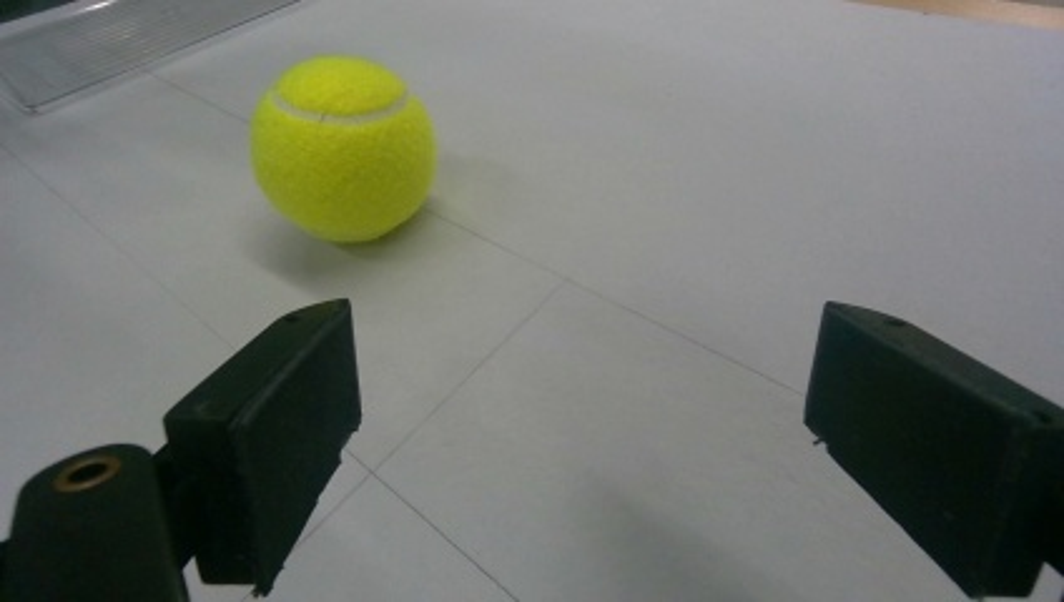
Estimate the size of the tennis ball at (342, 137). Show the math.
True span ≈ 6.4 cm
Opposite edges: (342, 56), (342, 242)
Span in pixels = 242 − 56 = 186 px
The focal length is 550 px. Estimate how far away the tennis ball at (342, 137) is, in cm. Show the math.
Depth = focal length × true span ÷ span in pixels = 550 × 6.4 ÷ 186 = 18.9 cm
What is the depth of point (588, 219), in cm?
22.1
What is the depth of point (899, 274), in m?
0.189
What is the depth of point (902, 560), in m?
0.129
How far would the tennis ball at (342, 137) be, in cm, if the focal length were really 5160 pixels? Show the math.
Depth = focal length × true span ÷ span in pixels = 5160 × 6.4 ÷ 186 = 177.5 cm
